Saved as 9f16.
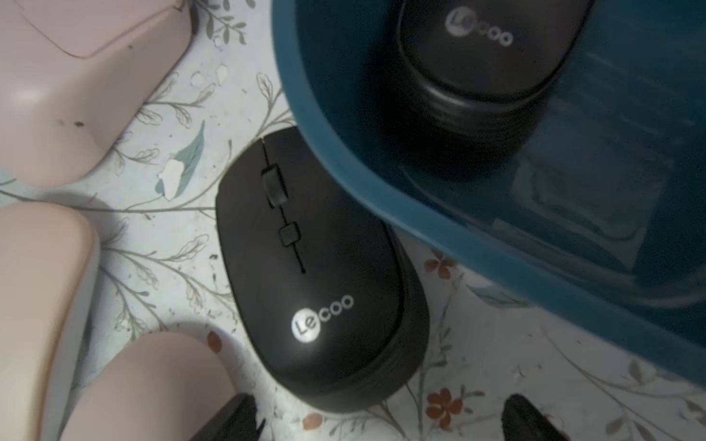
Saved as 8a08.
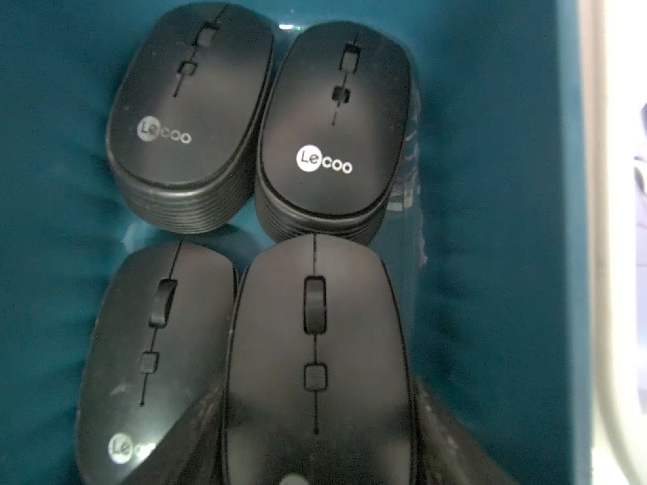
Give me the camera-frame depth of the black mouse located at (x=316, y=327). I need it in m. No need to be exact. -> approx. 0.09 meters
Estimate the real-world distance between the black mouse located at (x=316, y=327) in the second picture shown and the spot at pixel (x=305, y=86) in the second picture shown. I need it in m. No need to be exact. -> approx. 0.09 meters
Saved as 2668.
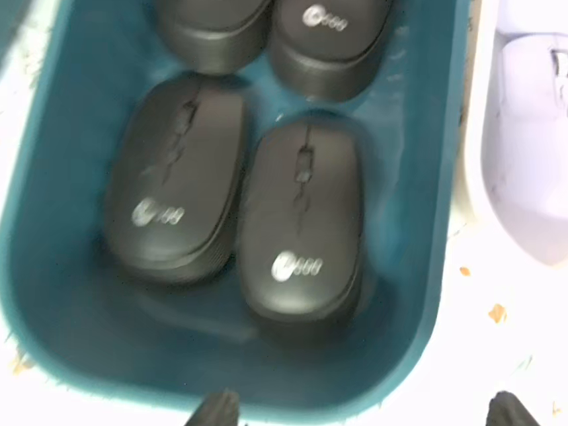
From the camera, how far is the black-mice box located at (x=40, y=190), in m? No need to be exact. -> approx. 0.20 meters
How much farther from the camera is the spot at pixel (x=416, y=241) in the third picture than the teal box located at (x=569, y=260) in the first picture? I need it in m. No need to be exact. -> 0.09 meters
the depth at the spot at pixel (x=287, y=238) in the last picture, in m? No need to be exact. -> approx. 0.22 meters
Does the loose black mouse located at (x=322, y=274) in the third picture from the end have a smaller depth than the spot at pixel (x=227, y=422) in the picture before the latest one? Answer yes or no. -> no
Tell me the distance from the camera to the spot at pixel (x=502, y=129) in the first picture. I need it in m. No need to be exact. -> approx. 0.10 meters
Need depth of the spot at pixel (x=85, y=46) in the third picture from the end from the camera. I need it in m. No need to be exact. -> approx. 0.13 meters
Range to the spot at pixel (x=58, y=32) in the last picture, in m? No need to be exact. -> approx. 0.19 meters
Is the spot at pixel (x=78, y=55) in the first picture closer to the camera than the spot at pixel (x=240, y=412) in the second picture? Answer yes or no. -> no
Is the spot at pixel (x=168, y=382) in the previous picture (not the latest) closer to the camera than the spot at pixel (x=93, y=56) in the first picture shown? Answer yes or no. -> yes
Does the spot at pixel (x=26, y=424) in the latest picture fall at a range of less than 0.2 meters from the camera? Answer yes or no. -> no
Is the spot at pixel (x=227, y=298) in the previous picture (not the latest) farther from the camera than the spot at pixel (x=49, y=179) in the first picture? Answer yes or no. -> no
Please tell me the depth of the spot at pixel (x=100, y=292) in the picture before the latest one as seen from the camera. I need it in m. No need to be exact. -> approx. 0.11 meters
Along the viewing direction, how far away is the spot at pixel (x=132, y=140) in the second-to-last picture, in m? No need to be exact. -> approx. 0.11 meters
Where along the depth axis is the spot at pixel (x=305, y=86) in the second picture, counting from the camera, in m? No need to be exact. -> approx. 0.12 meters
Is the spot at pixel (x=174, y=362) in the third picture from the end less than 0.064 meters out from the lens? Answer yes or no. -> no
